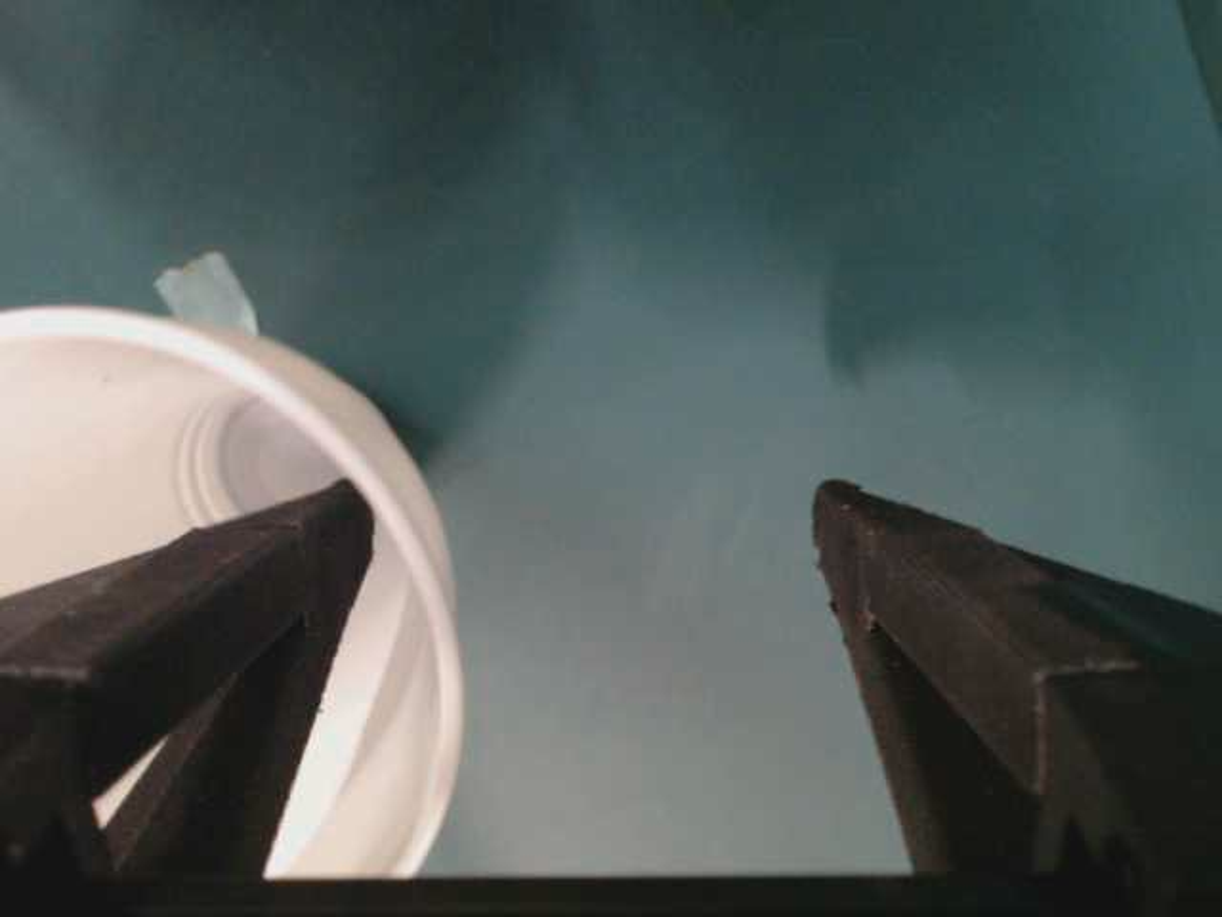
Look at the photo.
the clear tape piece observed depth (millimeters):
180
